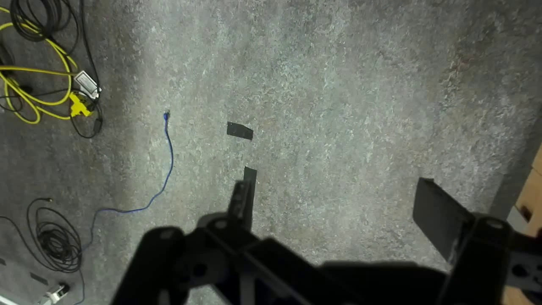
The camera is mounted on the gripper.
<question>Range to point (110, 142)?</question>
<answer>52.7 in.</answer>
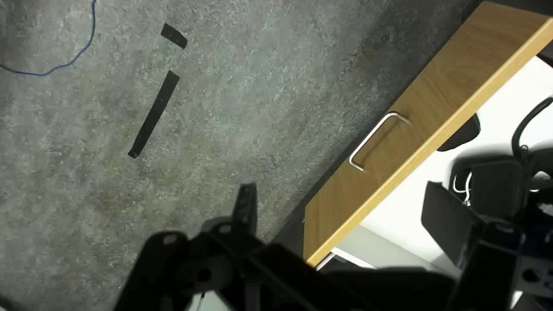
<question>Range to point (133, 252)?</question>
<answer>74.6 in.</answer>
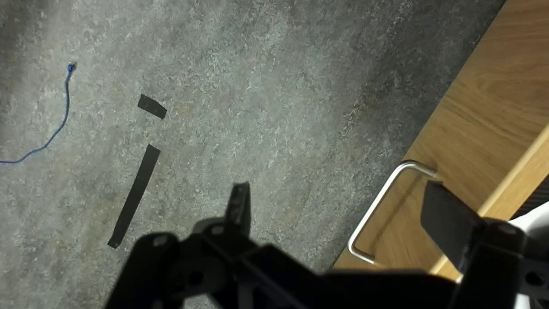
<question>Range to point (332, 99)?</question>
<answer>40.9 in.</answer>
